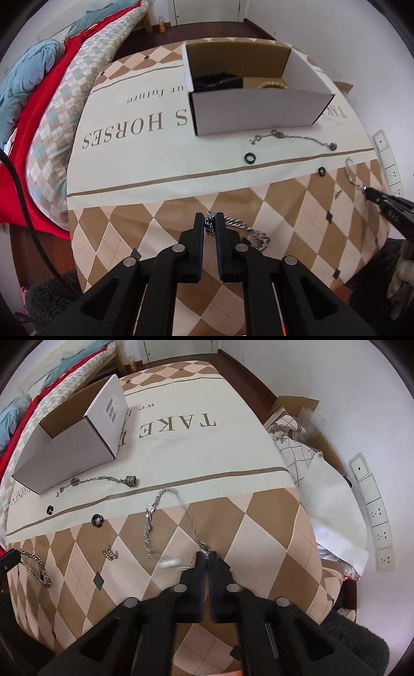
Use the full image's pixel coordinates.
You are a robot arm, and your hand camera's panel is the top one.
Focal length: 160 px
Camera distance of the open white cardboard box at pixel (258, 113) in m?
Looks like 0.164 metres.
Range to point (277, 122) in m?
Roughly 0.182 metres.
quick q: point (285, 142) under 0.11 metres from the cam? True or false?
false
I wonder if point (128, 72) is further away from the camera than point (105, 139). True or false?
true
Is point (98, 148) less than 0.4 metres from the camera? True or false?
true
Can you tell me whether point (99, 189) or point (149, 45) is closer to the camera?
Point (99, 189), by the look of it.
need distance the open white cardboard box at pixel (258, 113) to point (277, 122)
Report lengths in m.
That's roughly 0.036 metres.
